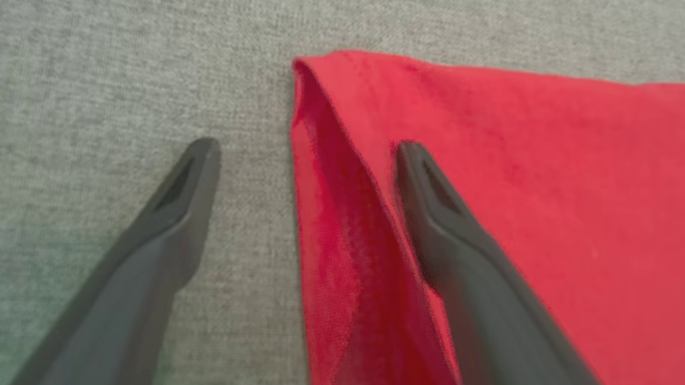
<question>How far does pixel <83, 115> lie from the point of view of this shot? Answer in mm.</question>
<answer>86</answer>
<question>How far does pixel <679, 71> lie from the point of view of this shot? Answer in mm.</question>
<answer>153</answer>
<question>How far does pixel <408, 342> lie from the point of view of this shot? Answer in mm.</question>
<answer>104</answer>
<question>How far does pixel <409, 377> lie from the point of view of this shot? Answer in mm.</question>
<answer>104</answer>
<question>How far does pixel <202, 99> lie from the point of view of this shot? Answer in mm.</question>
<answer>95</answer>
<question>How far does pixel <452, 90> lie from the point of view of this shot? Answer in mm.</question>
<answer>117</answer>
